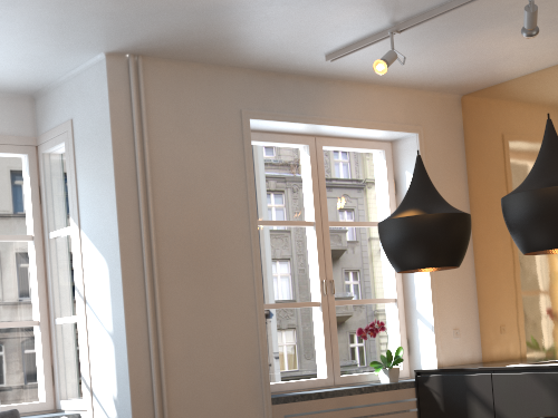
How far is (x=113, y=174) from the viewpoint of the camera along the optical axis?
5.40m

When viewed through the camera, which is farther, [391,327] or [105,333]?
[391,327]

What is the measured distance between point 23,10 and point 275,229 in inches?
2212

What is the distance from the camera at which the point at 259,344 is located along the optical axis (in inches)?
228

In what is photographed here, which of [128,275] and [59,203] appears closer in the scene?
[128,275]

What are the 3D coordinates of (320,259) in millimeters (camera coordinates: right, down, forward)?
(274, 333, 6513)

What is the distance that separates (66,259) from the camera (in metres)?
31.0

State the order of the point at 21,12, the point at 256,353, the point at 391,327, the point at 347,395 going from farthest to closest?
the point at 391,327 > the point at 347,395 > the point at 256,353 > the point at 21,12

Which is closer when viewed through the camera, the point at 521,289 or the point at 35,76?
the point at 35,76

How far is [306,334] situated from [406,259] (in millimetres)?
56143

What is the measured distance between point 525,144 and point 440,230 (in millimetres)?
2735

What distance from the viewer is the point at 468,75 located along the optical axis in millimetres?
6669

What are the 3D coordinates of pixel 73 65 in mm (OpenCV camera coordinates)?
(-1165, -807, 5645)

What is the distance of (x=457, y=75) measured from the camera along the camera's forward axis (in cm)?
664

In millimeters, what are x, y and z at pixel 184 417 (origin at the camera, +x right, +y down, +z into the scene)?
(-527, 1164, 5417)

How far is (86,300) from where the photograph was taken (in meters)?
5.64

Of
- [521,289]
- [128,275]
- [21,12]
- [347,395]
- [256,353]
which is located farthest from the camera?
[521,289]

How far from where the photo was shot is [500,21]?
559cm

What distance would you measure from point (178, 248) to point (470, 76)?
2404mm

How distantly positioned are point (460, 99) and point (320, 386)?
7.67 ft

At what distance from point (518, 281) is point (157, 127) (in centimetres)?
275

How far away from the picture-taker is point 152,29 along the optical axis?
517cm

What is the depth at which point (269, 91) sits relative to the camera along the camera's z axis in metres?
6.15
